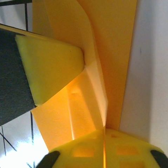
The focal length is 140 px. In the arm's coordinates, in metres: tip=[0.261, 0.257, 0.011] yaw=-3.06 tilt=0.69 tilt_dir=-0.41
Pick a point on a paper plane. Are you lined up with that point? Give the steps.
Paper plane: at (111, 42)
Where the gripper would land if lowered straight down: (105, 135)
Gap right in the image ≈ 0.008 m
Gap up in the image ≈ 0.061 m
Image right, in the arm's axes = (cos(yaw), sin(yaw)) = (cos(-3.06), sin(-3.06)) = (-0.997, -0.082)
Image up, in the arm's axes = (-sin(yaw), cos(yaw)) = (0.082, -0.997)
Move = gap right × image right + gap up × image up = 0.008 × (-0.997, -0.082) + 0.061 × (0.082, -0.997) = (-0.003, -0.061) m
New position = tip + move = (0.261, 0.257) + (-0.003, -0.061) = (0.258, 0.196) m
Distance to move = √((-0.003)² + (-0.061)²) = 0.061 m
Lined up (within 0.02 m)? 0.061 ≥ 0.02, so no
